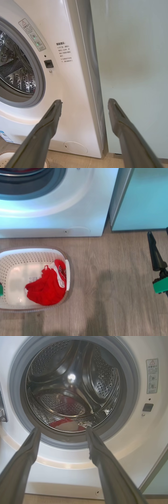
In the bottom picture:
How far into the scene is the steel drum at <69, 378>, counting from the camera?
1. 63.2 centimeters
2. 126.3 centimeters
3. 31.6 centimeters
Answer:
1. 63.2 centimeters
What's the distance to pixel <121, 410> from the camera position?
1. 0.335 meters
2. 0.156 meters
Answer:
1. 0.335 meters
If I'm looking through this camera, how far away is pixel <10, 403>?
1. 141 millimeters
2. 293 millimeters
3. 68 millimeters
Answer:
2. 293 millimeters
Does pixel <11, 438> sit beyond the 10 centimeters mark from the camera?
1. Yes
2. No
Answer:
1. Yes
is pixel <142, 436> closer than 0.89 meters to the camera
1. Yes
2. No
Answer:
1. Yes
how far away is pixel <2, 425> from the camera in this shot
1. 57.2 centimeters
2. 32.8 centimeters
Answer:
2. 32.8 centimeters
